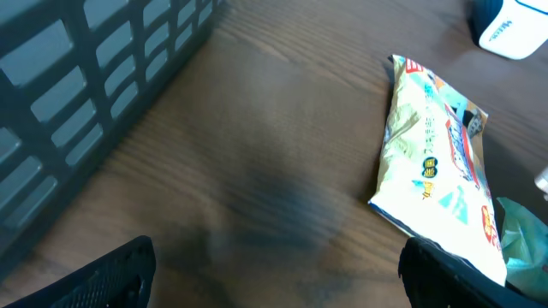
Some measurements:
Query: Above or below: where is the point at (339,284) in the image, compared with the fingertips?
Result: Below.
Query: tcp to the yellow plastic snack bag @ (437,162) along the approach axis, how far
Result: 12.1 cm.
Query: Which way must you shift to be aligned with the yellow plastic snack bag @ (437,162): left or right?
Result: Right.
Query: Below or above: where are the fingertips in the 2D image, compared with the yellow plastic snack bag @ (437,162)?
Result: Below.
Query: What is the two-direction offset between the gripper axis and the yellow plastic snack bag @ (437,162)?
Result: Right: 12.7 cm / down: 2.9 cm.
